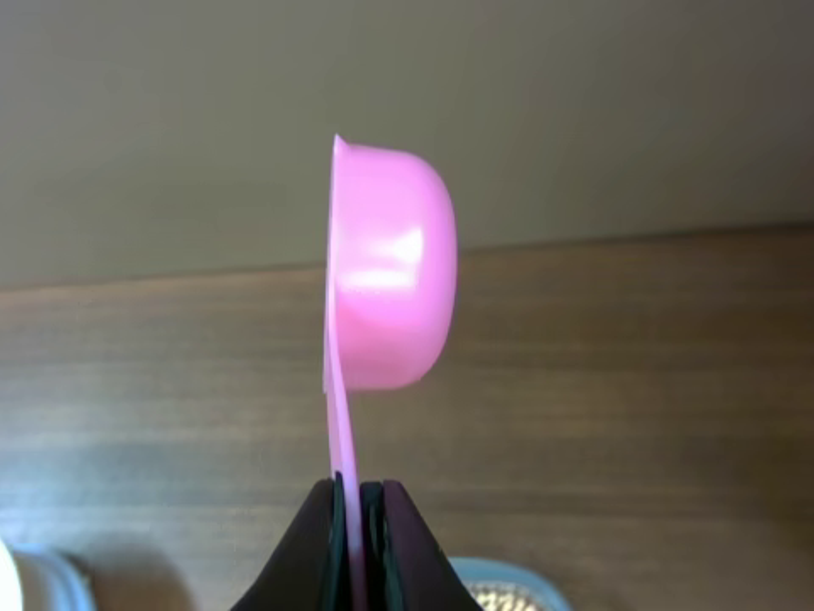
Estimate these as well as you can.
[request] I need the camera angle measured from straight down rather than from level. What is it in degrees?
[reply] 32 deg
